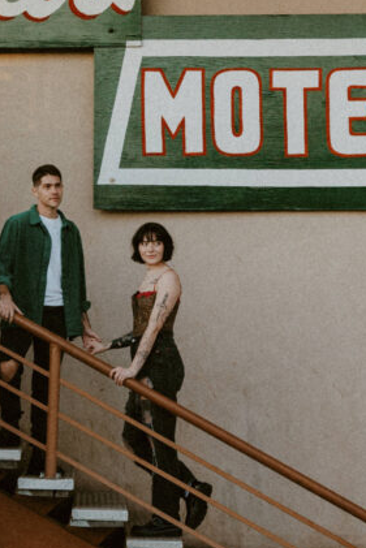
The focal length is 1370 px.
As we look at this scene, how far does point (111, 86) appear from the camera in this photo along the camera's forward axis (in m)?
10.5

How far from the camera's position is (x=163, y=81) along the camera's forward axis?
1053 cm

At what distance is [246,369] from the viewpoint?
1055cm

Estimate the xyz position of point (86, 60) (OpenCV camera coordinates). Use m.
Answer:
(-0.75, -1.66, 10.61)

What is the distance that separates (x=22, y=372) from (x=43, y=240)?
880 mm

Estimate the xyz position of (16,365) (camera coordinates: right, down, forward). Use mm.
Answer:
(-1090, 596, 8974)

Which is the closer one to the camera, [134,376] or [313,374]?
[134,376]

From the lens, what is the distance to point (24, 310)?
355 inches

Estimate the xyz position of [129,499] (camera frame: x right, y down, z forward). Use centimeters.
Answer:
(-37, 153, 946)

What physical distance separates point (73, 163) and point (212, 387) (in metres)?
2.02

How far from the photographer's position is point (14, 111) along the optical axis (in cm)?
1056

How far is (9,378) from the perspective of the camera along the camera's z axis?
8960 millimetres

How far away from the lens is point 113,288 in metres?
10.5

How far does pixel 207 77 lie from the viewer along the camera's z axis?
10.6 m

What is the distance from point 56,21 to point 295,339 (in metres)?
3.04

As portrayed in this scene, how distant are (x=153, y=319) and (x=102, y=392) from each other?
1872 millimetres

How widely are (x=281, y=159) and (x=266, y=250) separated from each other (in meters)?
0.71

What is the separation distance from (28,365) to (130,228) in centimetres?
214

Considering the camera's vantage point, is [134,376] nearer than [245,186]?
Yes

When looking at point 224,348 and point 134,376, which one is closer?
point 134,376

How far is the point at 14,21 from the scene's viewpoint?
34.3ft
